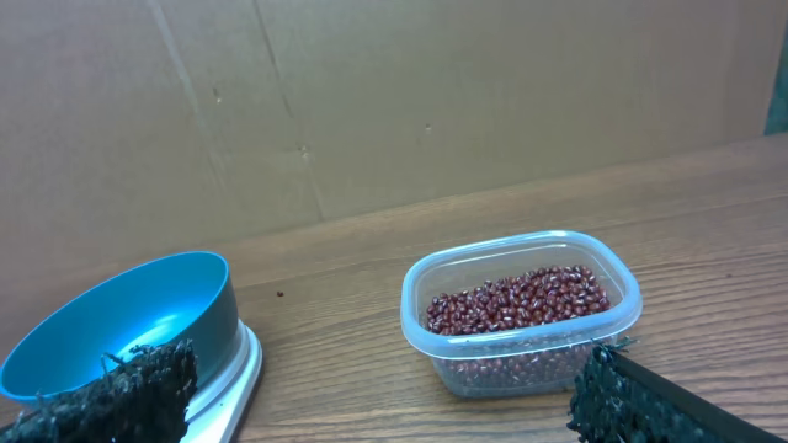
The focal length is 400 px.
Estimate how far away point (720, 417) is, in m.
0.062
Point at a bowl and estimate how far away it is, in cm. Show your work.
Location: (526, 361)
Edges: (405, 334), (641, 295)
Span in the image = sqrt((641 - 405)^2 + (334 - 295)^2) = 239 px
True span: about 15.2 cm
Depth = focal length * true span / span in the image = 400 * 15.2 / 239 = 25.4 cm
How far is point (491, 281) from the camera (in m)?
0.343
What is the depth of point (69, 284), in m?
0.656
